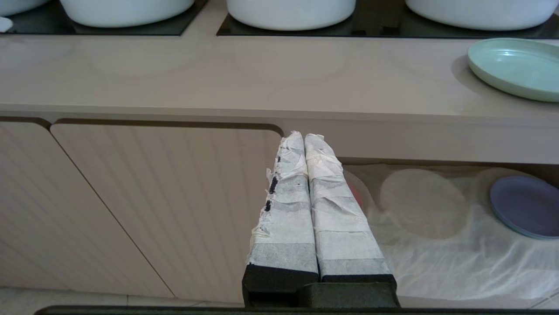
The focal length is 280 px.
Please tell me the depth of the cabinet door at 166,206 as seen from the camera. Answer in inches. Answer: 23.5
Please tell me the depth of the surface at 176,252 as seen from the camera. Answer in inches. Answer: 29.1
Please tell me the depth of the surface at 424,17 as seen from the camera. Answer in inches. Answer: 26.5
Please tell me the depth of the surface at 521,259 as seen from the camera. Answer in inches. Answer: 28.3
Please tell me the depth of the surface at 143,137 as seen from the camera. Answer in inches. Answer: 18.3
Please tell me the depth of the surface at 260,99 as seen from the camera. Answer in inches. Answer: 17.5
